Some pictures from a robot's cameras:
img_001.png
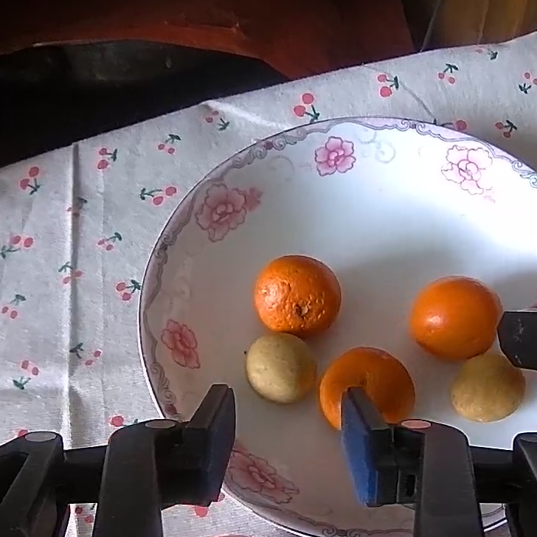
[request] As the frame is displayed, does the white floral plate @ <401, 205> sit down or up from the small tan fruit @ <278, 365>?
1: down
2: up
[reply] 2: up
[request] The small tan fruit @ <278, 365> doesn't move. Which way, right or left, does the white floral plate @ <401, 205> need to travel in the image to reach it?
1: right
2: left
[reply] 2: left
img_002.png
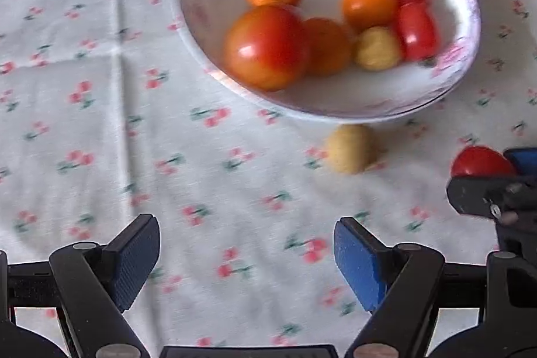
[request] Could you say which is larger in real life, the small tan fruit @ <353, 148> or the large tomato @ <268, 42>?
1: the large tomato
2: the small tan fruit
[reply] 1: the large tomato
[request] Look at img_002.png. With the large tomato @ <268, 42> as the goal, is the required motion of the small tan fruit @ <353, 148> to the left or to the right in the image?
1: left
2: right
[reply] 1: left
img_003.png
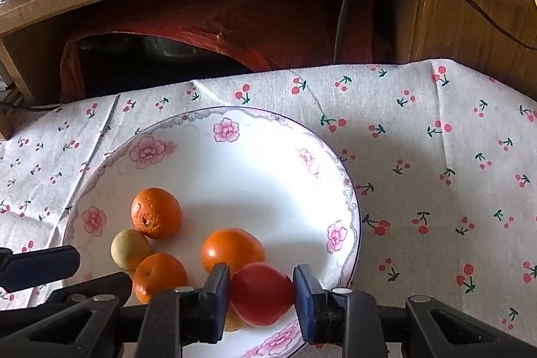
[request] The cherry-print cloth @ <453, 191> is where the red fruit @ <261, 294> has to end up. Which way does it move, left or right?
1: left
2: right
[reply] 2: right
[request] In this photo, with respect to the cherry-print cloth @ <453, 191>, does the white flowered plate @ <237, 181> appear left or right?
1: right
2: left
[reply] 2: left
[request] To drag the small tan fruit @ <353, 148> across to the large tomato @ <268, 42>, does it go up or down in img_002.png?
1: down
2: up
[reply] 2: up
